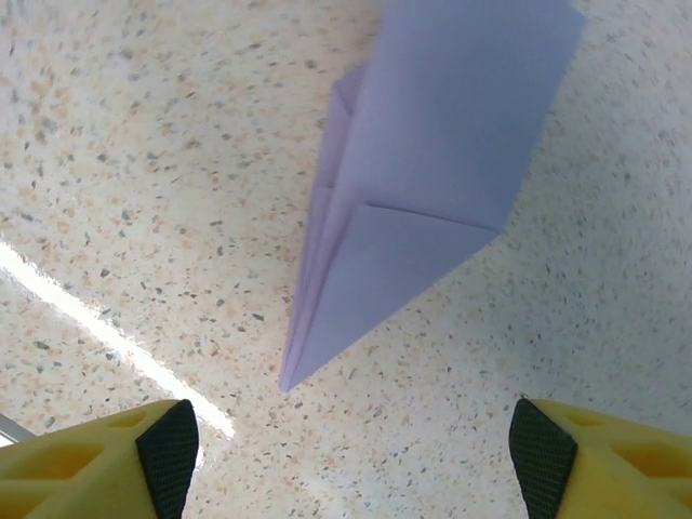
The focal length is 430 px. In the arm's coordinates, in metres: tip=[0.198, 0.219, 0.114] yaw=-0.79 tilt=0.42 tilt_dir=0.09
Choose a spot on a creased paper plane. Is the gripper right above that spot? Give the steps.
Creased paper plane: at (434, 124)
Going straight down, the gripper lands at: (290, 310)
Error right in the image ≈ 0.068 m
Error up in the image ≈ 0.083 m
Image right, in the arm's axes = (cos(yaw), sin(yaw)) = (cos(-0.79), sin(-0.79)) = (0.704, -0.710)
Image up, in the arm's axes = (-sin(yaw), cos(yaw)) = (0.710, 0.704)
Move = error right × image right + error up × image up = 0.068 × (0.704, -0.710) + 0.083 × (0.710, 0.704) = (0.107, 0.010) m
Goal = tip + move = (0.198, 0.219) + (0.107, 0.010) = (0.305, 0.229) m
Distance to move = √(0.107² + 0.010²) = 0.107 m
Lined up (within 0.02 m)? 0.107 ≥ 0.02, so no
